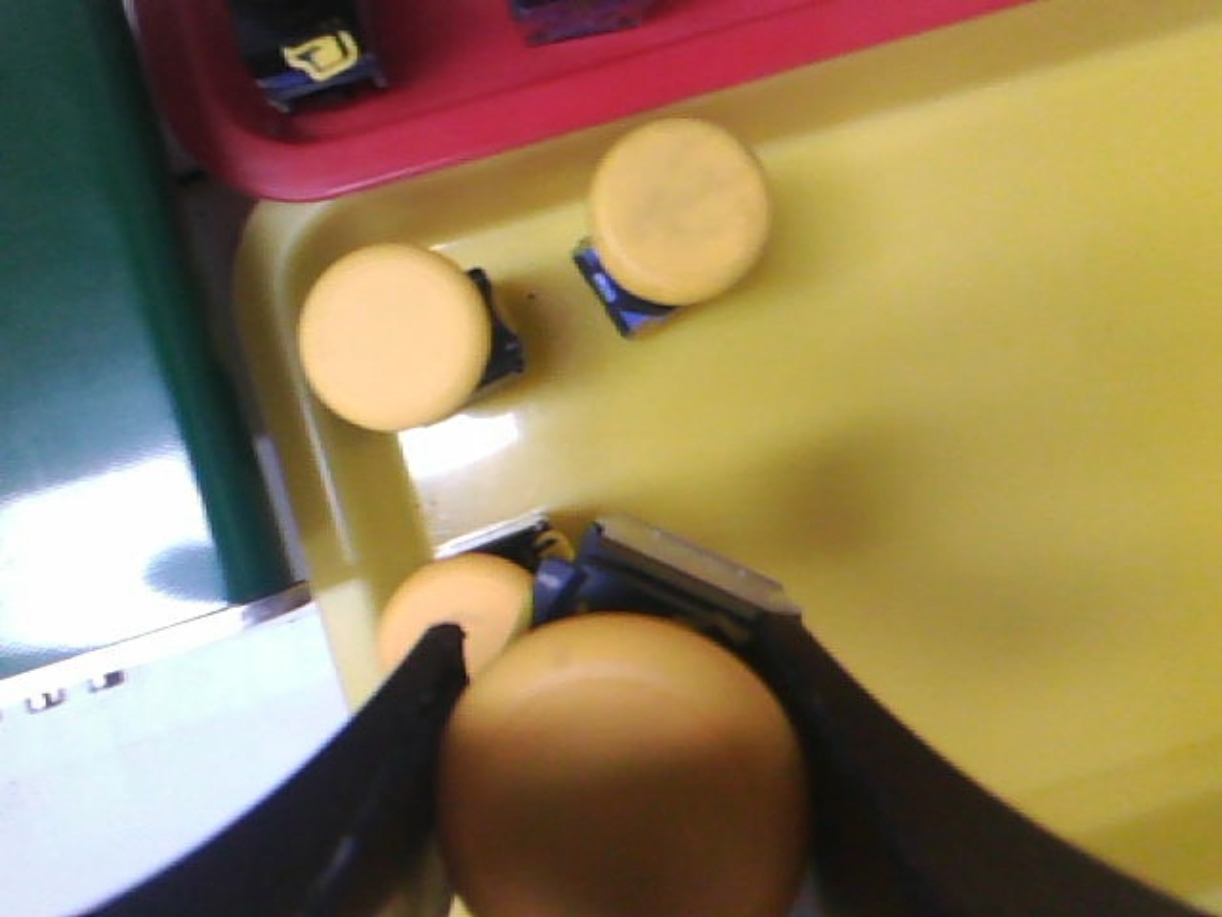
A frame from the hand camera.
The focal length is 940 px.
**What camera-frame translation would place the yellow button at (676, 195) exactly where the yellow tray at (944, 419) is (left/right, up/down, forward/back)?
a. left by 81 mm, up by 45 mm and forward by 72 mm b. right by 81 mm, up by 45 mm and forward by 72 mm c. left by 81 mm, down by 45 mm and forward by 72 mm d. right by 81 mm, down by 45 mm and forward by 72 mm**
d

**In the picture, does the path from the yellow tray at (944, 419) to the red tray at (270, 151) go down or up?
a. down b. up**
b

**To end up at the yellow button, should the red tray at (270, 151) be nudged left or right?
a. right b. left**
a

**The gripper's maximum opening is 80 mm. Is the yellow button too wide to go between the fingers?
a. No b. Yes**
a

